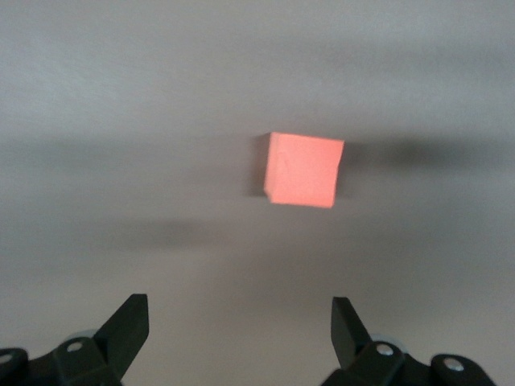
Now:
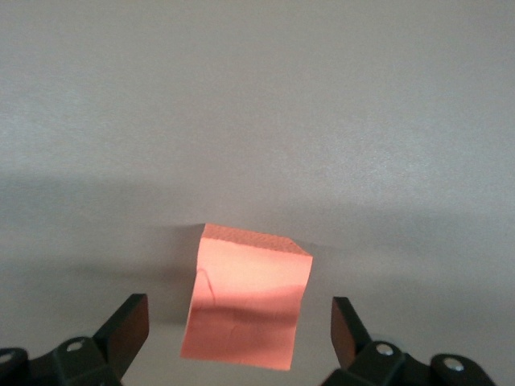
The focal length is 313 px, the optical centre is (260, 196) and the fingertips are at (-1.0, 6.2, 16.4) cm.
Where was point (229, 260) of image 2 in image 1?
[296, 147]
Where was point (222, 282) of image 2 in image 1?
[293, 162]
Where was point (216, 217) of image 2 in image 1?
[278, 127]
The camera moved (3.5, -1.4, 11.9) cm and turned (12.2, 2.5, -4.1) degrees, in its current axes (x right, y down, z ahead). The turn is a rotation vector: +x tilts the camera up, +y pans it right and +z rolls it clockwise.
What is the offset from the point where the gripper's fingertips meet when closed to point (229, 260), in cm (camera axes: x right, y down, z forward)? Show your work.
Match in image 1: (296, 147)
Lens distortion: small
Without the rotation = (296, 147) rotated by (-12.2, -2.5, 4.1) degrees = (283, 216)
Parallax in x = 283 - 229 = 54 px
Pixels from centre = 283 - 260 = 23 px
Depth = (focal length * move right - pixels from centre * move ahead) / parallax = (313 * 3.5 - 23 * 11.9) / 54 = (1095.5 - 273.7) / 54 = 821.8 / 54 = 15.2 cm
Right of the camera = (x - centre x) * depth / focal length = (229 - 260) * 15.2 / 313 = -1.5 cm
Down from the camera = (y - centre y) * depth / focal length = (260 - 196) * 15.2 / 313 = 3.1 cm
Offset = (right, down, depth) - fingertips = (-1.5, 3.1, 15.2) - (-1.0, 6.2, 16.4) = (-0.5, -3.1, -1.2) cm
Would the fingertips close on that exact spot? no
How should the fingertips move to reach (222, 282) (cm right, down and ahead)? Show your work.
Match in image 1: (293, 162)
Lens distortion: small
Without the rotation = (293, 162) rotated by (-12.2, -2.5, 4.1) degrees = (279, 231)
Parallax in x = 279 - 222 = 57 px
Pixels from centre = 279 - 260 = 19 px
Depth = (focal length * move right - pixels from centre * move ahead) / parallax = (313 * 3.5 - 19 * 11.9) / 57 = (1095.5 - 226.1) / 57 = 869.4 / 57 = 15.3 cm
Right of the camera = (x - centre x) * depth / focal length = (222 - 260) * 15.3 / 313 = -1.9 cm
Down from the camera = (y - centre y) * depth / focal length = (282 - 196) * 15.3 / 313 = 4.2 cm
Offset = (right, down, depth) - fingertips = (-1.9, 4.2, 15.3) - (-1.0, 6.2, 16.4) = (-0.9, -2.0, -1.1) cm
Would the fingertips close on that exact spot? no
